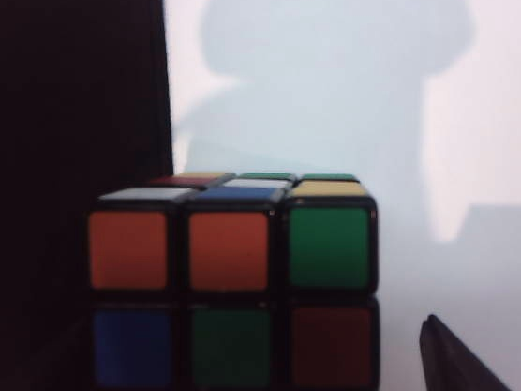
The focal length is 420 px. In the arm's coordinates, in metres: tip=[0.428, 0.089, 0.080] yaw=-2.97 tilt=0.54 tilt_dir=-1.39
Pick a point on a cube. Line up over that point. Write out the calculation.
Cube: at (330, 217)
Where the gripper would land: (265, 330)
Gap right in the image ≈ 0.013 m
Gap up in the image ≈ 0.027 m
Image right, in the arm's axes = (cos(yaw), sin(yaw)) = (cos(-2.97), sin(-2.97)) = (-0.985, -0.171)
Image up, in the arm's axes = (-sin(yaw), cos(yaw)) = (0.171, -0.985)
Move = gap right × image right + gap up × image up = 0.013 × (-0.985, -0.171) + 0.027 × (0.171, -0.985) = (-0.008, -0.029) m
Target = tip + move = (0.428, 0.089) + (-0.008, -0.029) = (0.420, 0.060) m
Length of the move = √((-0.008)² + (-0.029)²) = 0.030 m
Already lined up (within 0.02 m)? 0.030 ≥ 0.02, so no
